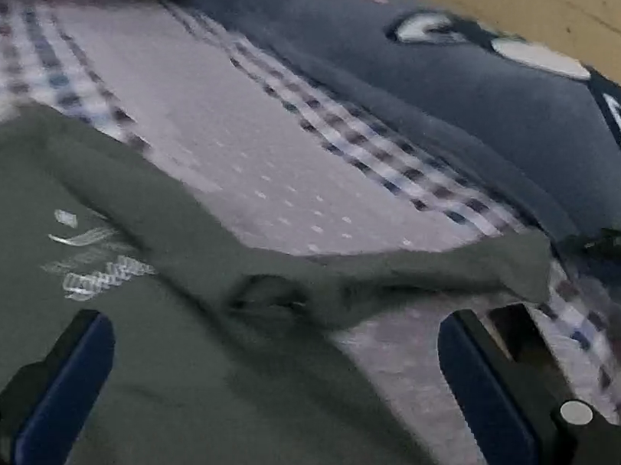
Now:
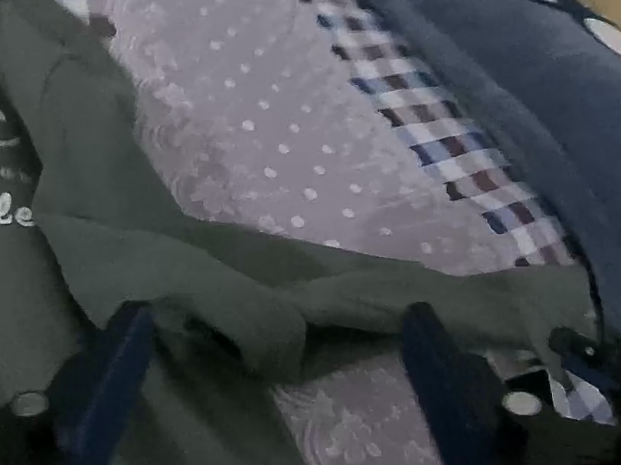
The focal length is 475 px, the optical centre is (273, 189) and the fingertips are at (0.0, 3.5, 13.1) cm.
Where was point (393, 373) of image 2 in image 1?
[407, 316]
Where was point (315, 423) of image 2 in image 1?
[363, 351]
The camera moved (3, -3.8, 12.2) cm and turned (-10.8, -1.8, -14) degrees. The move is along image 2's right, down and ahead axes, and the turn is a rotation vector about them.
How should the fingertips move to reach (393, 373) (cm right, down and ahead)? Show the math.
Same point in image 1: (407, 316)
Lens distortion: significant, but it mostly cancels in the depth
With the camera's turn undone = (407, 316) rotated by (10.8, 1.8, 14) degrees = (395, 254)
Shift in y = 254 - 373 = -119 px
Pixels from centre = 254 - 189 = 65 px
Depth = (focal length * move down - pixels from centre * move ahead) / shift = (475 * (-3.8) - 65 * 12.2) / (-119) = (-1805 - 793) / (-119) = -2598 / (-119) = 21.8 cm
Right of the camera ~ 6.0 cm
Down from the camera ~ 9.2 cm
Offset = (right, down, depth) - fingertips = (6.0, 9.2, 21.8) - (0.0, 3.5, 13.1) = (6.0, 5.7, 8.7) cm
Would the fingertips close on that exact spot? no
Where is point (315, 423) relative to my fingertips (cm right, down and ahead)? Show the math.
Same point in image 1: (363, 351)
Lens distortion: significant, but it mostly cancels in the depth
With the camera's turn undone = (363, 351) rotated by (10.8, 1.8, 14) degrees = (344, 275)
Shift in y = 275 - 423 = -148 px
Pixels from centre = 275 - 189 = 86 px
Depth = (focal length * move down - pixels from centre * move ahead) / shift = (475 * (-3.8) - 86 * 12.2) / (-148) = (-1805 - 1049.2) / (-148) = -2854.2 / (-148) = 19.3 cm
Right of the camera ~ 1.9 cm
Down from the camera ~ 10.5 cm
Offset = (right, down, depth) - fingertips = (1.9, 10.5, 19.3) - (0.0, 3.5, 13.1) = (1.9, 7.0, 6.2) cm
Would the fingertips close on that exact spot? no
